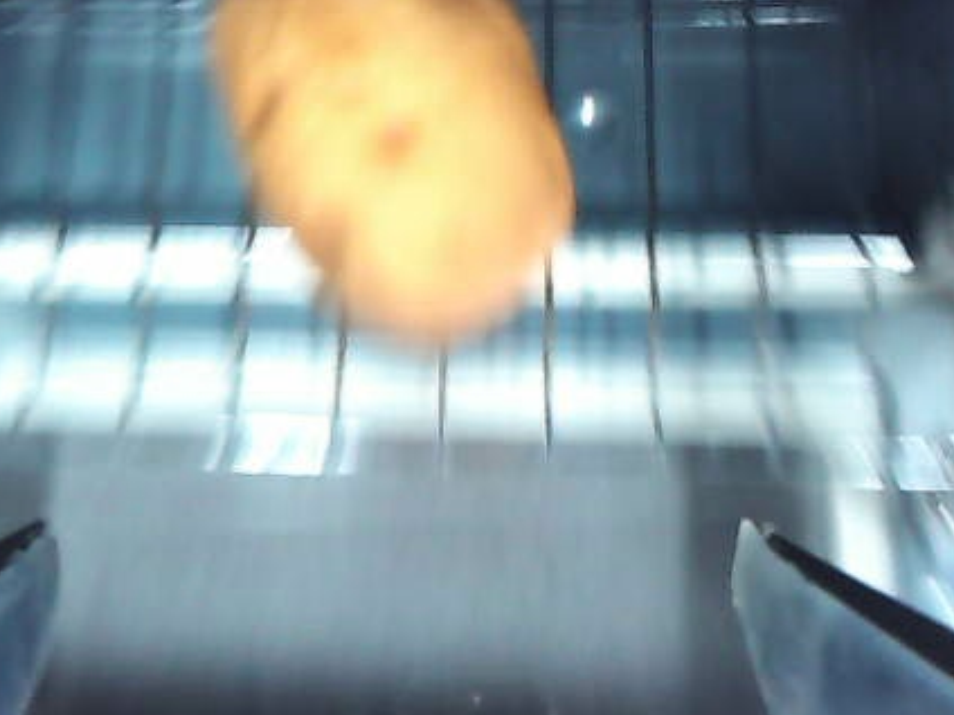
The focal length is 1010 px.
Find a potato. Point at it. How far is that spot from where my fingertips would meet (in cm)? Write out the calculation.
Where the fingertips would meet: pixel (412, 547), depth ≈ 13.4 cm
Potato: pixel (379, 79), depth ≈ 17.9 cm
Forward = object depth - fingertip depth = 17.9 - 13.4 = 4.5 cm
Right of the fingertips ≈ -0.6 cm
Down from the fingertips ≈ -7.4 cm
Distance = sqrt(forward^2 + right^2 + down^2) = sqrt(4.5^2 + (-0.6)^2 + (-7.4)^2) = 8.7 cm
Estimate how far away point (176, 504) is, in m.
0.295
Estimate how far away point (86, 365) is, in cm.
30.4
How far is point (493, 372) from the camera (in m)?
0.298
